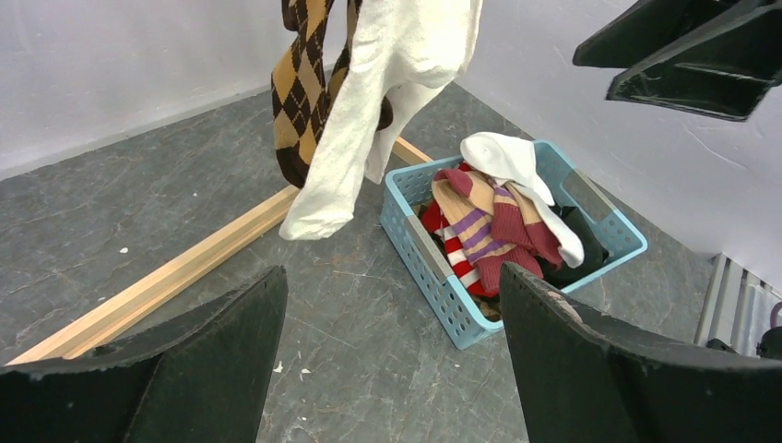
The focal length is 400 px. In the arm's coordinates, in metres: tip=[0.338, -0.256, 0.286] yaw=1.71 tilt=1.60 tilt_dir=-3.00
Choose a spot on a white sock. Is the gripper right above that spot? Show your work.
White sock: at (414, 39)
Where the gripper would land: below the image
Offset right in the image: about 0.005 m
Offset up in the image: about 0.130 m
Image right, in the arm's axes = (cos(yaw), sin(yaw)) = (cos(1.71), sin(1.71)) = (-0.139, 0.990)
Image up, in the arm's axes = (-sin(yaw), cos(yaw)) = (-0.990, -0.139)
Move = offset right * image right + offset up * image up = 0.005 * (-0.139, 0.990) + 0.130 * (-0.990, -0.139) = (-0.129, -0.013) m
New position = tip + move = (0.338, -0.256) + (-0.129, -0.013) = (0.209, -0.269) m
Distance to move = sqrt((-0.129)^2 + (-0.013)^2) = 0.130 m
Lined up (within 0.02 m)? 0.130 >= 0.02, so no
